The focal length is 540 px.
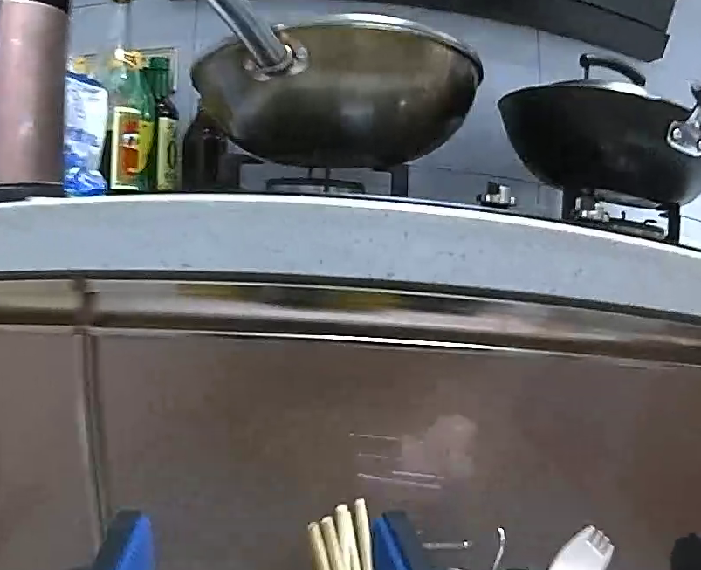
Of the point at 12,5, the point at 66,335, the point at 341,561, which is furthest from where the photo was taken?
the point at 12,5

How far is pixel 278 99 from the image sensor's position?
19.95 inches

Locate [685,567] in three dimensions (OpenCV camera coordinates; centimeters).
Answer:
(11.4, 8.3, 13.2)

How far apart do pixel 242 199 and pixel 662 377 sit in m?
0.319

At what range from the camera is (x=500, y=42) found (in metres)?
0.877

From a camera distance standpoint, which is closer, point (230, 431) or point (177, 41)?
point (230, 431)

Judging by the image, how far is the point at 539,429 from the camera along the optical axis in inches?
13.57

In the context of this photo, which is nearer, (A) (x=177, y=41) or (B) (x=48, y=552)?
(B) (x=48, y=552)

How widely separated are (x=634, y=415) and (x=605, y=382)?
1.66 inches

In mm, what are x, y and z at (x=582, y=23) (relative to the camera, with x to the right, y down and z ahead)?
(434, -489, 833)

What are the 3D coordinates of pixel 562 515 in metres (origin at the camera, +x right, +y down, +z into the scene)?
(0.168, 0.165, 0.359)

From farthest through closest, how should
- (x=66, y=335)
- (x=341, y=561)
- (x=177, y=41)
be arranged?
(x=177, y=41), (x=66, y=335), (x=341, y=561)

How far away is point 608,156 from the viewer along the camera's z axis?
1.864 ft

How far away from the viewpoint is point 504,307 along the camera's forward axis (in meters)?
0.329

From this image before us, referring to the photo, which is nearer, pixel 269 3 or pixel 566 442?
pixel 566 442

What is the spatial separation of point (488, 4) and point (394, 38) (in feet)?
1.605

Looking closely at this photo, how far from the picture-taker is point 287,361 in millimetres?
323

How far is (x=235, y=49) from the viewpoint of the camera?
466 millimetres

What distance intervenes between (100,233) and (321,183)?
0.322 metres

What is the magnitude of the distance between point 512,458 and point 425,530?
8.0cm

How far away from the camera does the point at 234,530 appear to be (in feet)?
1.104

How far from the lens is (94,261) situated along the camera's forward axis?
298 mm

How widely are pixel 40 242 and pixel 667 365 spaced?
438 millimetres
